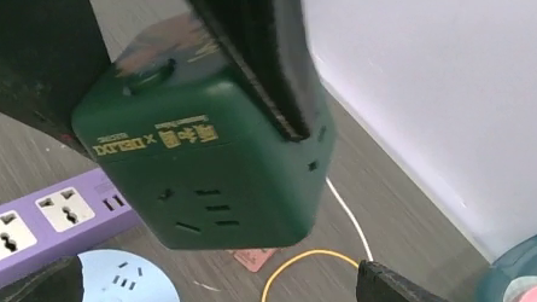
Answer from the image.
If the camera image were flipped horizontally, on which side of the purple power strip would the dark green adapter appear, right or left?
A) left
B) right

A

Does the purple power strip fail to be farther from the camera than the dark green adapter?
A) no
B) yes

A

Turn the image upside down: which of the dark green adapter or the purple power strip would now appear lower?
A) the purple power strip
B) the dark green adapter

B

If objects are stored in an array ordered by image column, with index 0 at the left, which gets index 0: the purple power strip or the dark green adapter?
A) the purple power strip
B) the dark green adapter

A

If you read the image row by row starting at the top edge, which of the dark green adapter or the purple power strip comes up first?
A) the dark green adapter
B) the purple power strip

A

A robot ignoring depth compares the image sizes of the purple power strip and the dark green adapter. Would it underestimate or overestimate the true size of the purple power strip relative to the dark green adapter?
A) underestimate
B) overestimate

A

